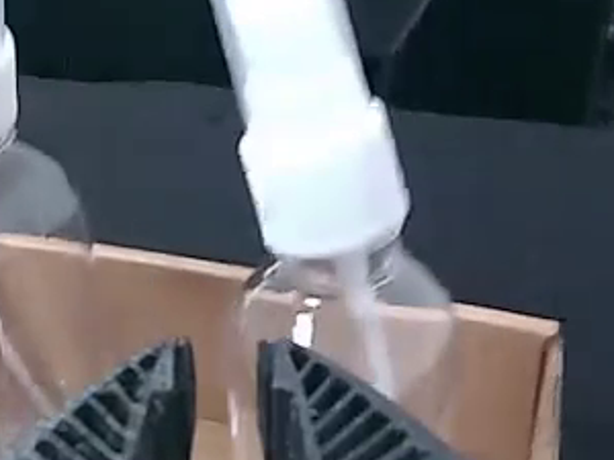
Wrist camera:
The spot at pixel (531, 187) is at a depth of 33.7 centimetres.
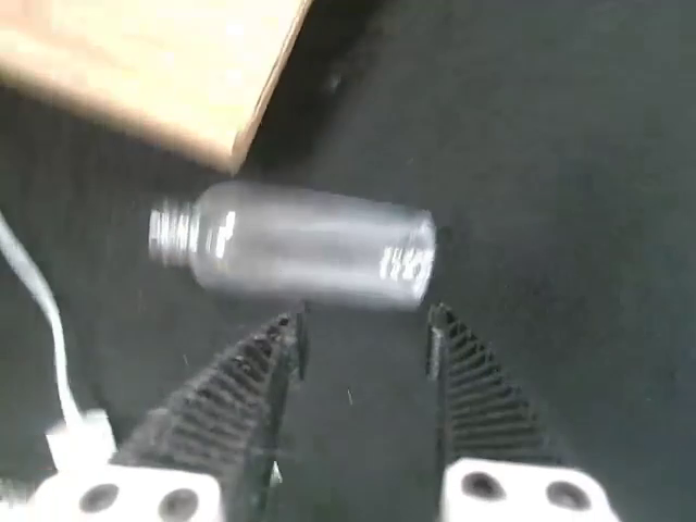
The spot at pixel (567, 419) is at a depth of 25.5 centimetres.
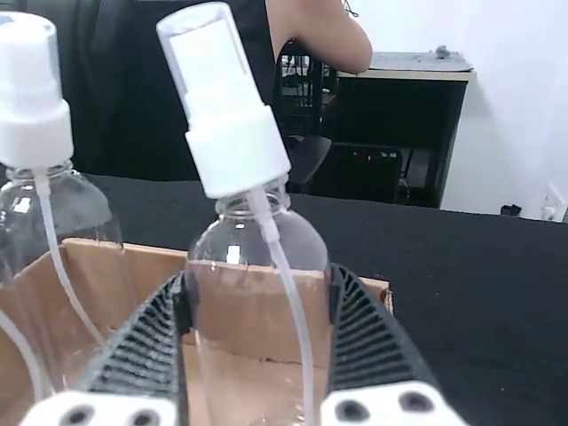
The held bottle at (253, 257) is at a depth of 11.4 centimetres.
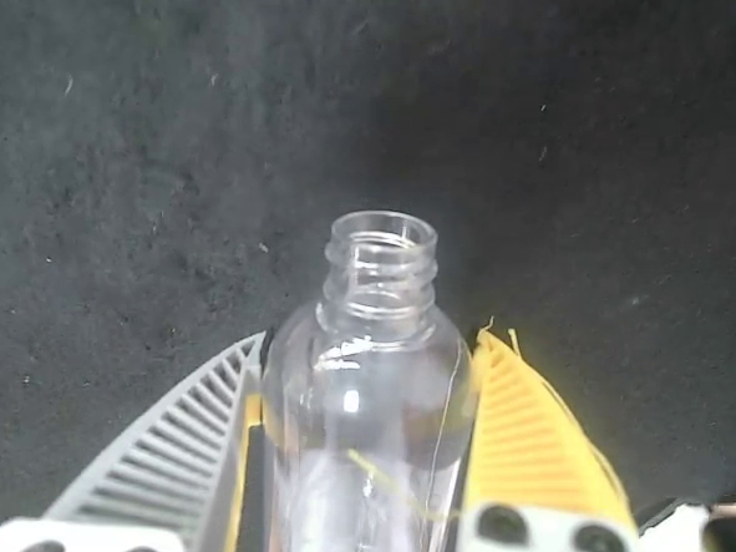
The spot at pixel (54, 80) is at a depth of 14.6 centimetres.
